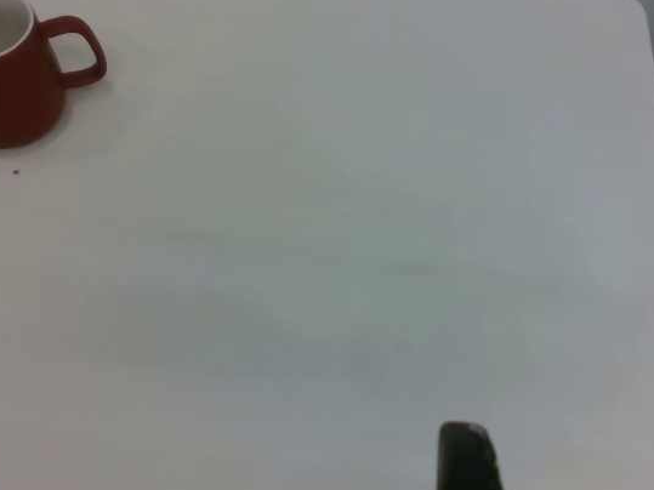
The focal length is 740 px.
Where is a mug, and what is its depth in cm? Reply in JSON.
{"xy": [15, 83], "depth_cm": 49.6}
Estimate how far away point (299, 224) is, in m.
0.539
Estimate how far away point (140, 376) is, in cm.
47.2
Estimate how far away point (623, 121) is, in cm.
61.9
